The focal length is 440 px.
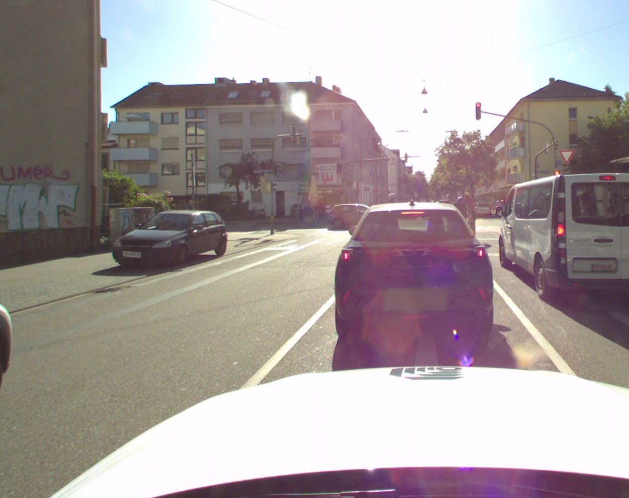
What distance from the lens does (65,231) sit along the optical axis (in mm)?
15638

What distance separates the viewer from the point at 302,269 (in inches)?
433

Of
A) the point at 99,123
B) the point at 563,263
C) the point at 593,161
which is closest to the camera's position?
the point at 563,263

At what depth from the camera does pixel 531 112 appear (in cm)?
4144

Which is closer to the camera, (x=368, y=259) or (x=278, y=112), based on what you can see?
(x=368, y=259)

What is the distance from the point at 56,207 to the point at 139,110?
1622 inches

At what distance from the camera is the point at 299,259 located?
12914 mm

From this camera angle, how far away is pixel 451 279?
4.55 meters

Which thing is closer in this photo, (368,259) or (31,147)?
(368,259)

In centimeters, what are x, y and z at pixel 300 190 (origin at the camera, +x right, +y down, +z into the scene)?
(-106, -623, 4855)

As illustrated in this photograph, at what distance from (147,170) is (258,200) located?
12617mm

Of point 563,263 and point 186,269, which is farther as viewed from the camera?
point 186,269

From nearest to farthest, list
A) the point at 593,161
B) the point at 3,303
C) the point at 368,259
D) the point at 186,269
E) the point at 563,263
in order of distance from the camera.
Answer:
the point at 3,303, the point at 368,259, the point at 563,263, the point at 186,269, the point at 593,161

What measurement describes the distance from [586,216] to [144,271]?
33.7ft

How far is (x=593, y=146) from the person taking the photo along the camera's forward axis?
119ft

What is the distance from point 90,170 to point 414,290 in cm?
1460

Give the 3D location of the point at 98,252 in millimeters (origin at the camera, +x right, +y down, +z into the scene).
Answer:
(-6757, 8, 16720)

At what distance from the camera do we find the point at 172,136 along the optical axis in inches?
2038

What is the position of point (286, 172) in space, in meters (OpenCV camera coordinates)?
(-2.60, -8.20, 49.03)

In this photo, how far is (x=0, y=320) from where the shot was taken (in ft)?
13.9

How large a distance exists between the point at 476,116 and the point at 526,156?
86.4 feet

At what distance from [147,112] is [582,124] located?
46.9m

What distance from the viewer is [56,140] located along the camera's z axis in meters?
15.0
